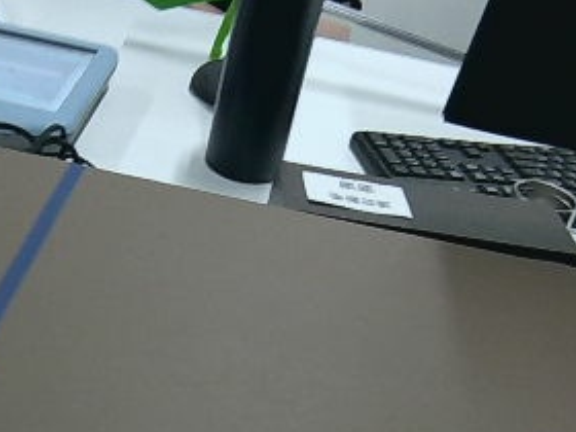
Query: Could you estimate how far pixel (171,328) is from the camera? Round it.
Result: 0.47 meters
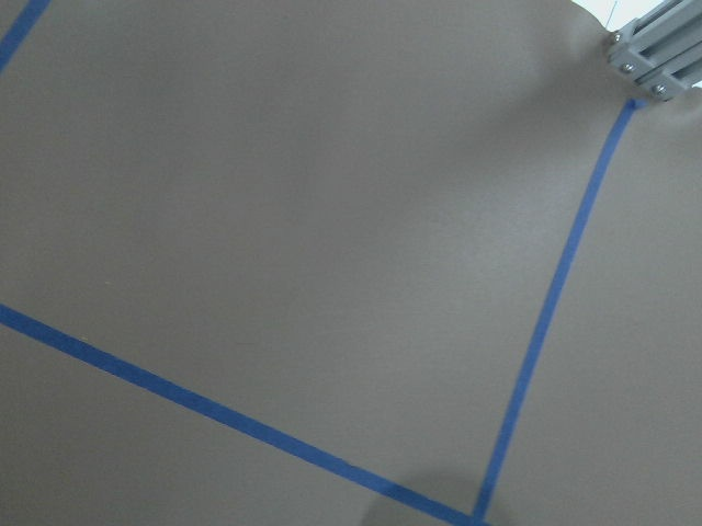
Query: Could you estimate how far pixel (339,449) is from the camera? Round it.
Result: 0.33 meters
